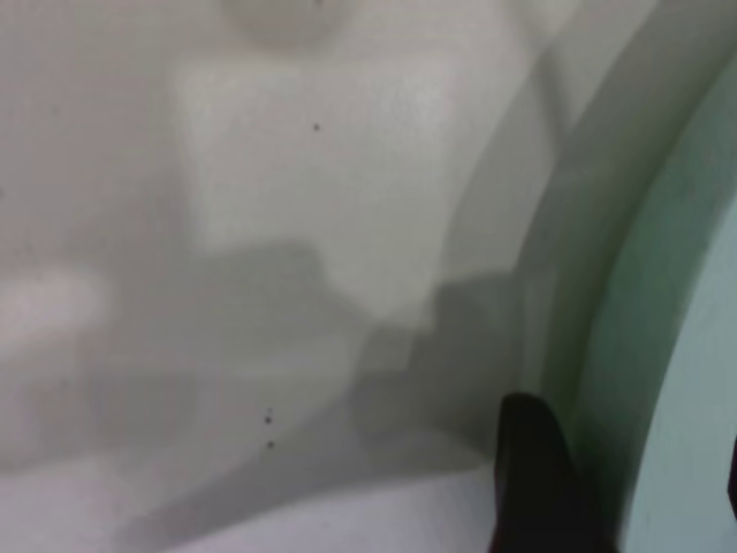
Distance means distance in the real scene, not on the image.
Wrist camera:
How far is it from pixel (267,324) over to pixel (411,482)? Use a full sentence. -> Pixel (411,482) lies at a distance from pixel (267,324) of about 44 mm.
Where along the depth axis is pixel (36,332), counting from the camera? Use a full sentence. -> From where the picture was taken, pixel (36,332) is about 88 mm away.
Who's farther from the camera here, pixel (574,301) or pixel (267,324)? Use a full sentence. -> Of pixel (574,301) and pixel (267,324), the one sitting further away is pixel (574,301).
Camera distance of pixel (336,418)? Use a full sentence. -> From the lens, pixel (336,418) is about 116 mm away.
